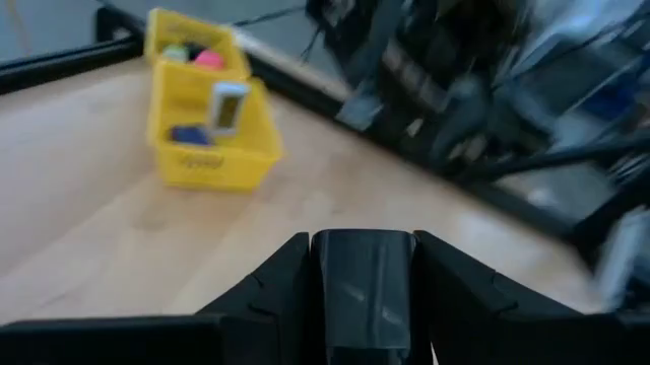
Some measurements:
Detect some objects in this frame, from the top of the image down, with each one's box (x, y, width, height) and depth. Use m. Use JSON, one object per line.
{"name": "yellow plastic bin", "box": [144, 8, 107, 72], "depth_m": 0.448}
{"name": "green ball", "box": [162, 45, 28, 18], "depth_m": 0.433}
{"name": "pink ball", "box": [194, 50, 30, 19], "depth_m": 0.425}
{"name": "yellow plastic bin", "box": [147, 60, 135, 130], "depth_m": 0.381}
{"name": "dark blue object", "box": [171, 125, 41, 21], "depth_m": 0.342}

